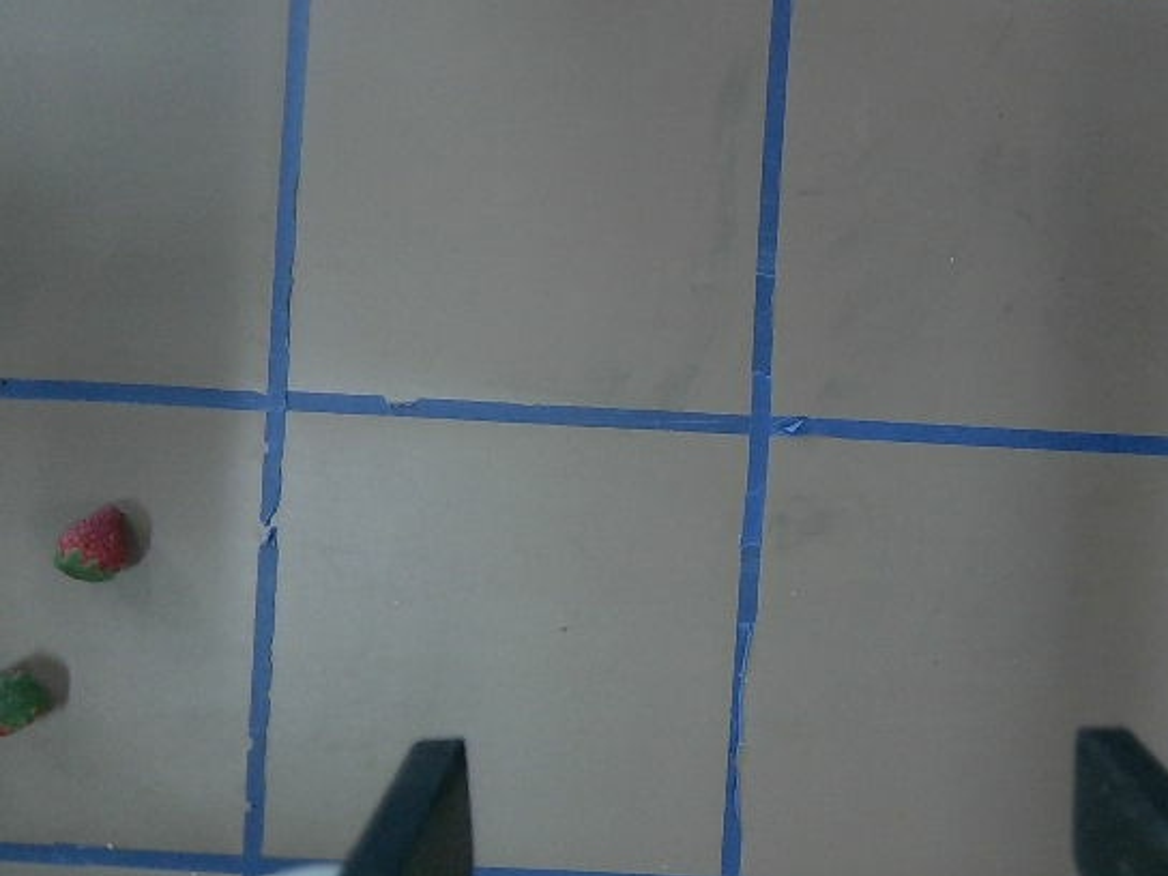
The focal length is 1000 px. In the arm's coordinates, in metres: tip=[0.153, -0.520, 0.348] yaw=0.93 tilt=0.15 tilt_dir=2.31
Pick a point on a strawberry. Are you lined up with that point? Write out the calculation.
Strawberry: at (97, 544)
Where the gripper would land: (704, 545)
Offset right in the picture ≈ -0.291 m
Offset up in the picture ≈ 0.012 m
Picture right, in the arm's axes = (cos(yaw), sin(yaw)) = (cos(0.93), sin(0.93)) = (0.598, 0.802)
Picture up, in the arm's axes = (-sin(yaw), cos(yaw)) = (-0.802, 0.598)
Move = offset right · picture right + offset up · picture up = -0.291 · (0.598, 0.802) + 0.012 · (-0.802, 0.598) = (-0.184, -0.226) m
New position = tip + move = (0.153, -0.520) + (-0.184, -0.226) = (-0.031, -0.746) m
Length of the move = √((-0.184)² + (-0.226)²) = 0.291 m
Lined up (within 0.02 m)? 0.291 ≥ 0.02, so no
